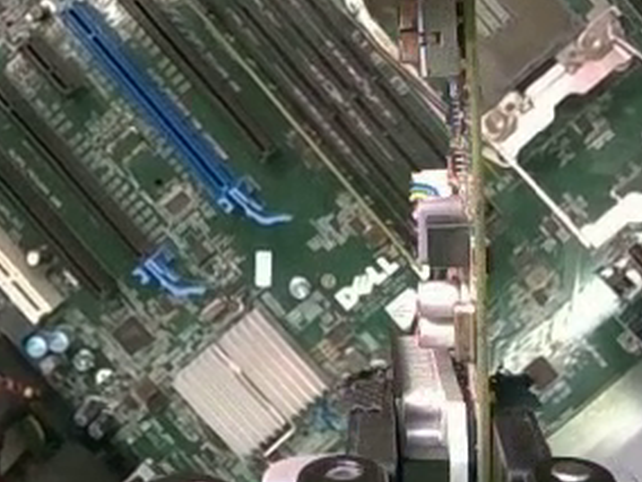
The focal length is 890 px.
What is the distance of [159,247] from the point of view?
0.346 meters

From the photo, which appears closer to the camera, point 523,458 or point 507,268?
point 523,458

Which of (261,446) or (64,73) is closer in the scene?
(64,73)

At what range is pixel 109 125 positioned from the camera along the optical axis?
0.340 metres

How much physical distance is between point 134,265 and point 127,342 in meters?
0.030

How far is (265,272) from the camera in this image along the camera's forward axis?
0.345 meters

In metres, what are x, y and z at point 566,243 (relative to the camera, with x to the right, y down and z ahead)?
(0.094, 0.001, 0.336)

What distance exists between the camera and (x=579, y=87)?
0.314 metres

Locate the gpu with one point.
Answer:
(453, 132)

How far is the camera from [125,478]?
1.183 feet

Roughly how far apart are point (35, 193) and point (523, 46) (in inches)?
7.56

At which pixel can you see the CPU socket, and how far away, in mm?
[600,107], 326 mm

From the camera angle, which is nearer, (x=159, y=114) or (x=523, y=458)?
(x=523, y=458)

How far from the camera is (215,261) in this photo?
34.6cm

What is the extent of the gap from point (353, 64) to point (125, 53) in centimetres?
8.5

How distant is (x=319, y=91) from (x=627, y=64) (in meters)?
0.114

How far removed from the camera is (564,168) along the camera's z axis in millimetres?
331

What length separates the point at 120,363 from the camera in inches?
14.01

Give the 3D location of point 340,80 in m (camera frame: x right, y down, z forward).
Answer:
(0.007, -0.060, 0.328)
